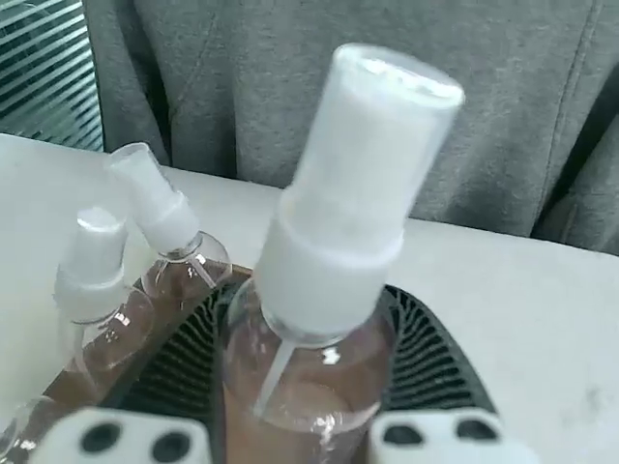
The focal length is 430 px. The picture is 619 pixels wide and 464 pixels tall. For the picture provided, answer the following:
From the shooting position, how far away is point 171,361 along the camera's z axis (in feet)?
0.317

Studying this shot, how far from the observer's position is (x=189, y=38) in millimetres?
320

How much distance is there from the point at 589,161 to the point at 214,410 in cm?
31.5

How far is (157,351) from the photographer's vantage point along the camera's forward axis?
0.320ft

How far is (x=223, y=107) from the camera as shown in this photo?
0.353 meters

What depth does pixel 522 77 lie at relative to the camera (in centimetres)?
27.0

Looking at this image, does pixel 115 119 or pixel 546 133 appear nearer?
pixel 546 133

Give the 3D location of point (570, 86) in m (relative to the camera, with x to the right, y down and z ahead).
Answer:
(0.155, -0.090, 0.271)

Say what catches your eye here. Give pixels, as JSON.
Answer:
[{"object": "clear bottle", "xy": [324, 366]}]

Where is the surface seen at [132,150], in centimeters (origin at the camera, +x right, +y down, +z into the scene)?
(-7.3, -3.2, 17.2)

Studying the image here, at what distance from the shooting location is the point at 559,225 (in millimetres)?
344

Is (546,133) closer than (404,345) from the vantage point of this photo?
No

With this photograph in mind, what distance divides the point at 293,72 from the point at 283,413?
0.256 meters

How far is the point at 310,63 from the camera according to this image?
0.299m

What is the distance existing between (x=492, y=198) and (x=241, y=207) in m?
0.202

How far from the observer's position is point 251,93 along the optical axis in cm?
32.8

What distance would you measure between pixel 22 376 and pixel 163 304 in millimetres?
134

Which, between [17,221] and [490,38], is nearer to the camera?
[490,38]
